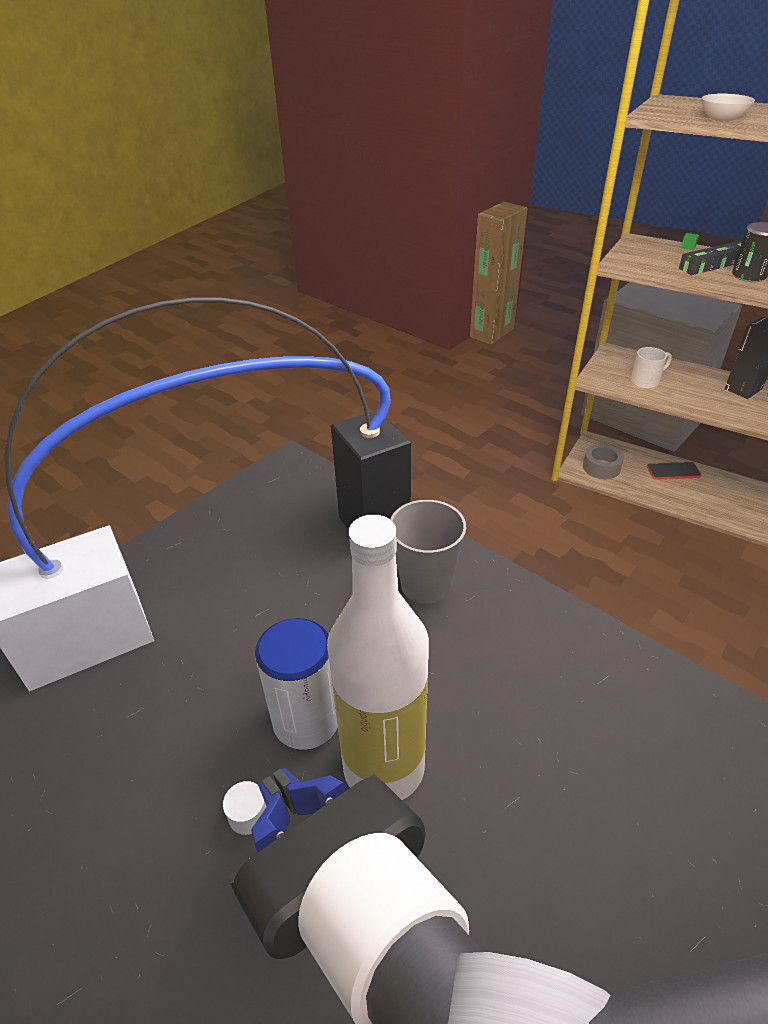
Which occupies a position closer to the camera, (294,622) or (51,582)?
(294,622)

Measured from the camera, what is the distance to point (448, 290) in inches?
97.96

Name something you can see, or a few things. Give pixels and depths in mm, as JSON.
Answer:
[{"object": "can", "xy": [297, 682], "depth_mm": 569}, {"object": "bottle", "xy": [379, 667], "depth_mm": 476}]

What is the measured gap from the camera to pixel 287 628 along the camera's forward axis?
60.1 centimetres

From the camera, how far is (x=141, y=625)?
2.366 ft

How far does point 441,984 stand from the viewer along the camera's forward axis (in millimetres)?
289

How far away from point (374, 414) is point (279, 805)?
48.0cm

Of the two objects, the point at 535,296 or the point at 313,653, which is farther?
the point at 535,296

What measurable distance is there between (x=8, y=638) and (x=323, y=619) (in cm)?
31.2

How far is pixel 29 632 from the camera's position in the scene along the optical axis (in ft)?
2.153

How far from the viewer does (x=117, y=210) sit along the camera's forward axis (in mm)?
3286

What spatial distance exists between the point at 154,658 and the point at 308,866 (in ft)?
1.363

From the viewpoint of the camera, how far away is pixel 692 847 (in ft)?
1.878

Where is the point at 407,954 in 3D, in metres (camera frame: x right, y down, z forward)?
(0.010, 0.198, 0.304)

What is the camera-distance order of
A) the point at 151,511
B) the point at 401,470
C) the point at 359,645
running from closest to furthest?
the point at 359,645, the point at 401,470, the point at 151,511

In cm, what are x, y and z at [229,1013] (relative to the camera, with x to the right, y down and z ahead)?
(-11.2, 36.5, 49.5)

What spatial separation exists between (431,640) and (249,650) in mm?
197

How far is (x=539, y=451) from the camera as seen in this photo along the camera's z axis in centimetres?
215.1
